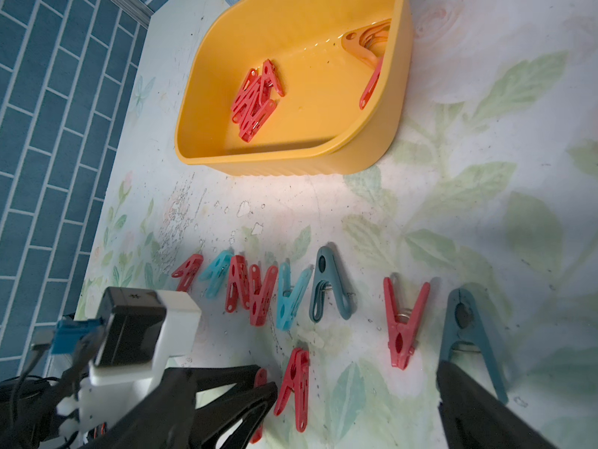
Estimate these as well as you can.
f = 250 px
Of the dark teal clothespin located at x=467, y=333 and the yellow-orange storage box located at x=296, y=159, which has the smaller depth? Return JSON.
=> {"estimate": "dark teal clothespin"}
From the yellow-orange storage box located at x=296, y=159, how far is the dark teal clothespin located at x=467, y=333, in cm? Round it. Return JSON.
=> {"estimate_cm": 15}
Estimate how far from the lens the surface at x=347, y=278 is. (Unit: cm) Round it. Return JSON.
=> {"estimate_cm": 21}
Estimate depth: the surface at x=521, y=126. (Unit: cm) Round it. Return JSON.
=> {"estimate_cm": 16}
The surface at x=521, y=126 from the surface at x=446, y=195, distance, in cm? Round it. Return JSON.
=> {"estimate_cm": 6}
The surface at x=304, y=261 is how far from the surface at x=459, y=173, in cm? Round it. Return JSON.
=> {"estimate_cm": 14}
